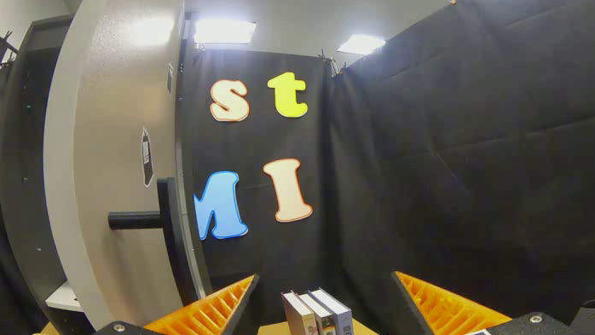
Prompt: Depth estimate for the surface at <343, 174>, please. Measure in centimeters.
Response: Looks like 123.7 cm.

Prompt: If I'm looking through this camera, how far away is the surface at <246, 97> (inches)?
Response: 51.9 in.

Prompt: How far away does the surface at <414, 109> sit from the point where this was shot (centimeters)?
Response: The depth is 93.0 cm.

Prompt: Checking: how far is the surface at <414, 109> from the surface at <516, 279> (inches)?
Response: Looks like 29.4 in.

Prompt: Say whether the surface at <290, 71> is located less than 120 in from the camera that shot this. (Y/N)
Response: Y.

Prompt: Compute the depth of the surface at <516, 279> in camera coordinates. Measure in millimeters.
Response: Roughly 540 mm from the viewpoint.

